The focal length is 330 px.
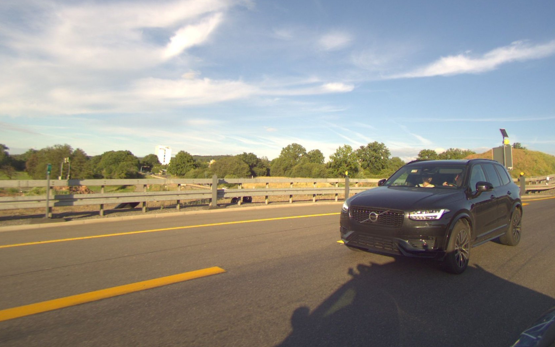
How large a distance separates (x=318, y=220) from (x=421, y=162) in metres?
3.71

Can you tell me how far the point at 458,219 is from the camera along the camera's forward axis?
4823 millimetres

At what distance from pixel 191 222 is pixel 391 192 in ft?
18.8

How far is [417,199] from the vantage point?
5.09m

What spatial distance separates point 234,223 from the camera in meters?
9.10

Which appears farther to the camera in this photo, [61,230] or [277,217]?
[277,217]

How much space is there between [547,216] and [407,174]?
26.1 feet

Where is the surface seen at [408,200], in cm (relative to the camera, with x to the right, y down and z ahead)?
(201, 40, 513)

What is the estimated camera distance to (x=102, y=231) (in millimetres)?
7707

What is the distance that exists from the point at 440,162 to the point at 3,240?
8.92m

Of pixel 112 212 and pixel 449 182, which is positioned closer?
pixel 449 182

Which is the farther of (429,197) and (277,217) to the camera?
(277,217)

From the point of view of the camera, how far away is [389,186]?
20.7ft

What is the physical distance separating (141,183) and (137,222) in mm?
1913

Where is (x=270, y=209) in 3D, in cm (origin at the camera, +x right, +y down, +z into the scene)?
(-28, 133, 1254)

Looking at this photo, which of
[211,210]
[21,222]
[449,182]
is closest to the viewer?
[449,182]

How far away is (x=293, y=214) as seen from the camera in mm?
11365

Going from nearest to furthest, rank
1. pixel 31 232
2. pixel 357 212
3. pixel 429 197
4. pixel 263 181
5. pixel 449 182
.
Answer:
pixel 429 197 < pixel 357 212 < pixel 449 182 < pixel 31 232 < pixel 263 181

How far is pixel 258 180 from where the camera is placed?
13908 mm

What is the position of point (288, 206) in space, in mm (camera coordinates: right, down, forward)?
(455, 1313, 13861)

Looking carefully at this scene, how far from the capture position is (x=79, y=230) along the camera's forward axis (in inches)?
306

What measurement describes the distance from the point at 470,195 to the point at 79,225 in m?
8.88

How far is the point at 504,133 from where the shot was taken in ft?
73.4
